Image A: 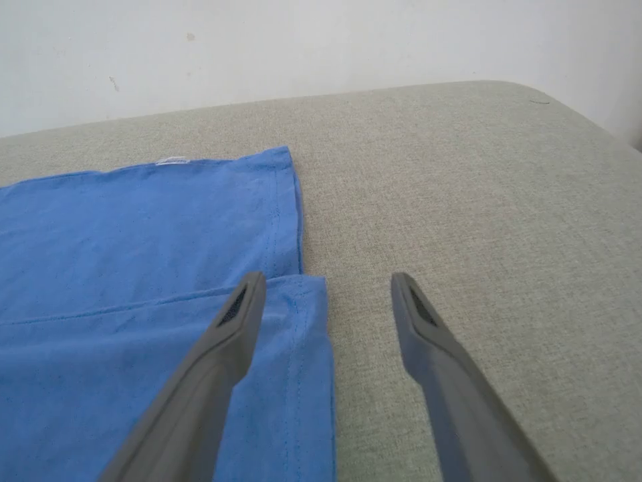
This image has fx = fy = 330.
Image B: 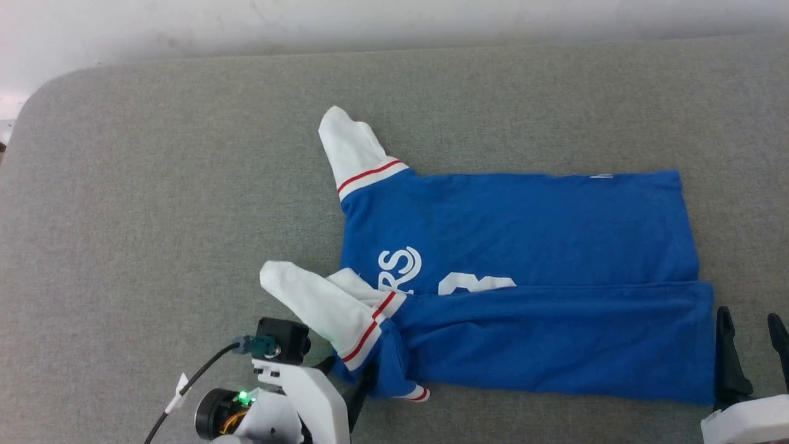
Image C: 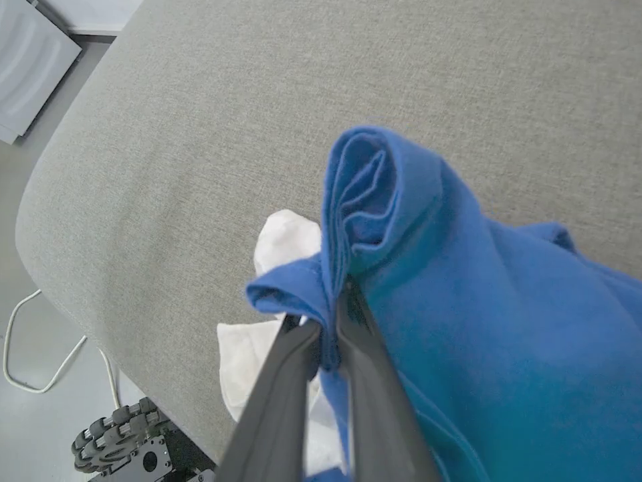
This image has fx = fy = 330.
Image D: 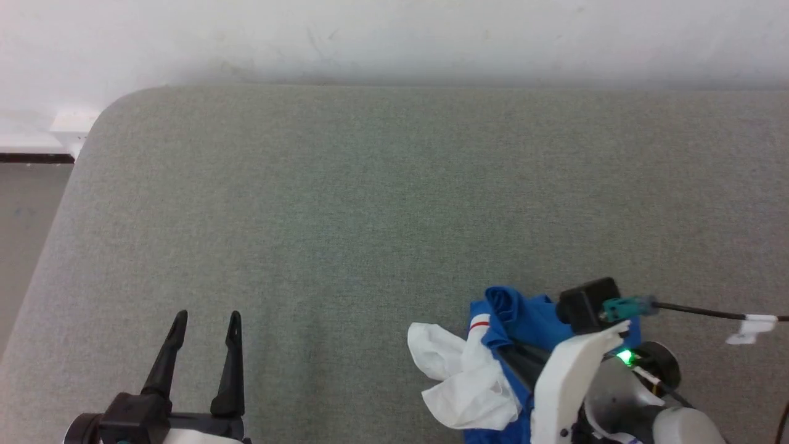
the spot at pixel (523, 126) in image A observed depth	304 mm
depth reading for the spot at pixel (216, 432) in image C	200 mm
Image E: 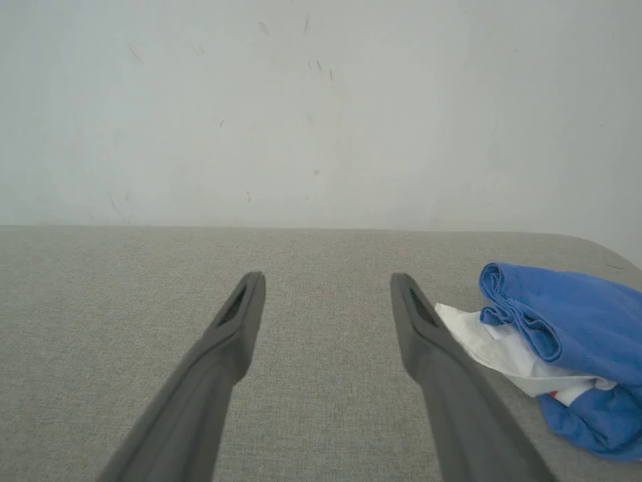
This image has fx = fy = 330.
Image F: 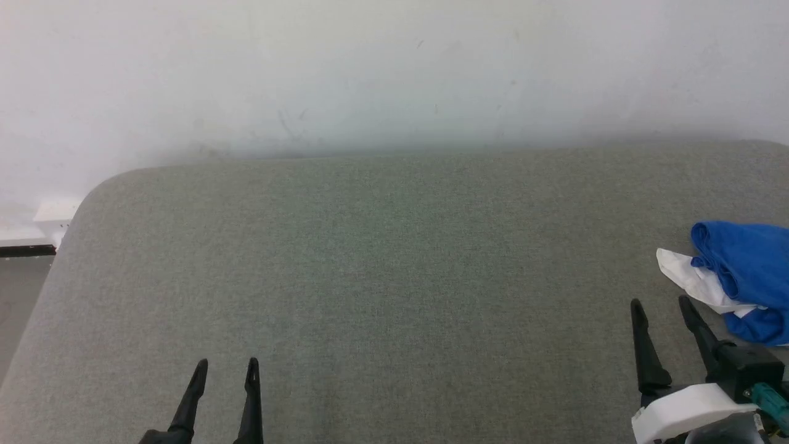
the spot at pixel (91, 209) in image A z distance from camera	225 mm
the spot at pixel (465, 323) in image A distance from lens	163 mm
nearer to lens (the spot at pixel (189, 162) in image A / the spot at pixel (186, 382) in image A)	the spot at pixel (186, 382) in image A
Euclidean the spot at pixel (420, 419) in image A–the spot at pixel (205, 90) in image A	517 mm
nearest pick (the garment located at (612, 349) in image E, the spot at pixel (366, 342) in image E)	the garment located at (612, 349) in image E
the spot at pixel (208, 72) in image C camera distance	284 mm
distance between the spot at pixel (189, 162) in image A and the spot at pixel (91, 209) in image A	75 mm
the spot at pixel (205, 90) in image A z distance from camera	498 mm
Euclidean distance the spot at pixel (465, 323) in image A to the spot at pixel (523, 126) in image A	238 mm
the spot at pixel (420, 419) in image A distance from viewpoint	137 mm
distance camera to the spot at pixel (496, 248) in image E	421 mm
